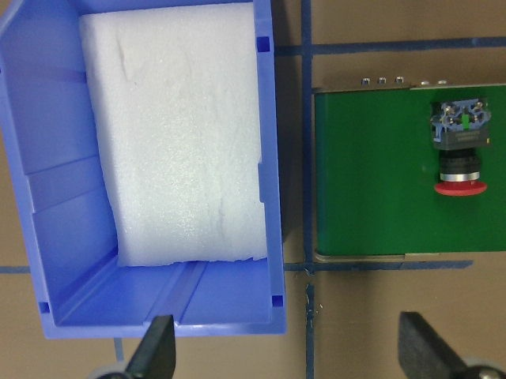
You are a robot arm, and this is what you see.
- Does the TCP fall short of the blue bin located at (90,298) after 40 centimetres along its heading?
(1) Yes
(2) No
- (2)
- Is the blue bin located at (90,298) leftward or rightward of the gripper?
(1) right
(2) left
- (2)
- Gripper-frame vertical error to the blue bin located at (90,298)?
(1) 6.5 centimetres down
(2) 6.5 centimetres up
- (1)
